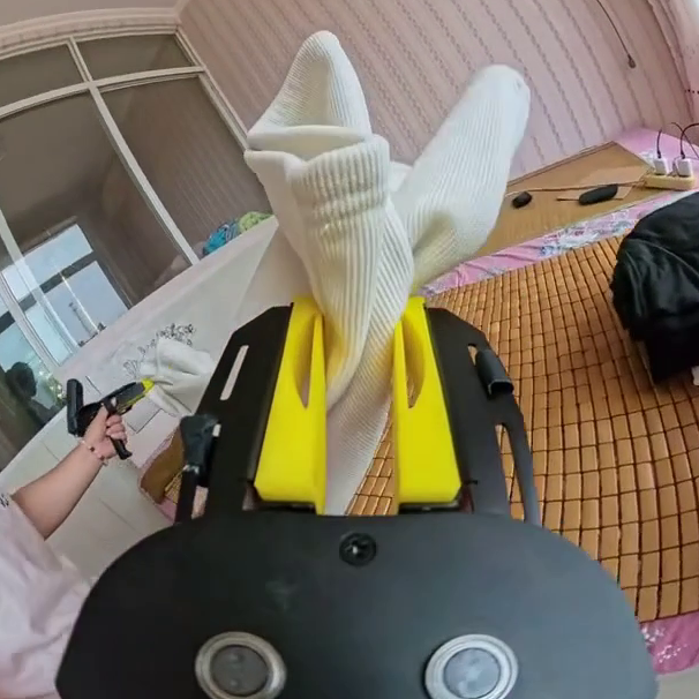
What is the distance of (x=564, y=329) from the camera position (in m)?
0.575

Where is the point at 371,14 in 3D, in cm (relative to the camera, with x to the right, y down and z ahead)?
(11.6, -190.5, 121.4)

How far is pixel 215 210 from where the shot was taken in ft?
6.459

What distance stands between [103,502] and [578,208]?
2391mm

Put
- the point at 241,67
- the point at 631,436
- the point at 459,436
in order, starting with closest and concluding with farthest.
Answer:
the point at 459,436 → the point at 631,436 → the point at 241,67

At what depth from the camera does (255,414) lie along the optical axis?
78 mm

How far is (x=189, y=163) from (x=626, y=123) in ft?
8.984

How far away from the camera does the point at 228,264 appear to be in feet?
5.608

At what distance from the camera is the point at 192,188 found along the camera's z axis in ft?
6.070

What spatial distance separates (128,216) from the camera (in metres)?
1.601

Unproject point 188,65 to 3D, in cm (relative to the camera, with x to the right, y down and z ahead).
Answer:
(-132.8, -217.7, 173.5)

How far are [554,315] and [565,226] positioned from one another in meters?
0.464

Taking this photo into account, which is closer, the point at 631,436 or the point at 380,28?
the point at 631,436

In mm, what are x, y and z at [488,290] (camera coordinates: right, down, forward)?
(397, -161, 863)

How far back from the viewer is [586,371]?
1.553 feet

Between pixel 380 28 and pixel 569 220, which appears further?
pixel 380 28

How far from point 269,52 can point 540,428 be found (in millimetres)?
2556

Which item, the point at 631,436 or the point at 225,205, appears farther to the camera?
the point at 225,205

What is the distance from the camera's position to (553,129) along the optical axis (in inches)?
50.16

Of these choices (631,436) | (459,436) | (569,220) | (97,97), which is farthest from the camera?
(97,97)

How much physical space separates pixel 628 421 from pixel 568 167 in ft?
4.820

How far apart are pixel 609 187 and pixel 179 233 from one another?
206.6 centimetres

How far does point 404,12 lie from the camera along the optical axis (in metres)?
1.148
